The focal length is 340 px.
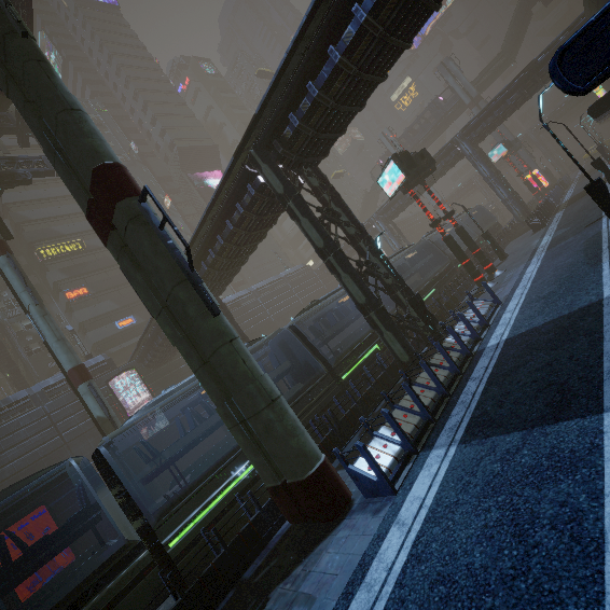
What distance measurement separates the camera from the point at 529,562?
4109mm

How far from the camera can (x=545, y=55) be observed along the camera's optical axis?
28.9 metres

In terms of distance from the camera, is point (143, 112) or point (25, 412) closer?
point (25, 412)

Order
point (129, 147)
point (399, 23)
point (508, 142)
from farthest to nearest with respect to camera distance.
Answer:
point (129, 147), point (508, 142), point (399, 23)

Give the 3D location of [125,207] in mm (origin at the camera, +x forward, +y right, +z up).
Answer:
(8598, -4384, 2409)

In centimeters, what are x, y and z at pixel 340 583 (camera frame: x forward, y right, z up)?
(604, 62, -477)

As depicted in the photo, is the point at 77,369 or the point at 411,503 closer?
the point at 411,503

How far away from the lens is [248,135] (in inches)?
567

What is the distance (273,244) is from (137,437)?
145ft

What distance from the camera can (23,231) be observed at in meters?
44.4

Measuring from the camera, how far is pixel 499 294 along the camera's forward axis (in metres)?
16.5

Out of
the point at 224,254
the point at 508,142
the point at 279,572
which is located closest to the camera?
the point at 279,572

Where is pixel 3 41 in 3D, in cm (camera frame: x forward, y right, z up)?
(923, -790, 695)

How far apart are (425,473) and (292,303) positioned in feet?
136

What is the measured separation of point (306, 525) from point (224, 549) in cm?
207

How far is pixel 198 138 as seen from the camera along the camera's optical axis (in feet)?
217

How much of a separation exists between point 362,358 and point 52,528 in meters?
26.8

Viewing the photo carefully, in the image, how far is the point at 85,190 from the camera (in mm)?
9582

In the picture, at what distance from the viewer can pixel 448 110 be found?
5591 centimetres

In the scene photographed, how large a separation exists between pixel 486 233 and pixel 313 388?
18945 millimetres

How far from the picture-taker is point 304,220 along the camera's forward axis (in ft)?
48.7

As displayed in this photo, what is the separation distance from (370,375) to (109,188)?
1184 centimetres

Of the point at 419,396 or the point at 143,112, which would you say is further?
the point at 143,112
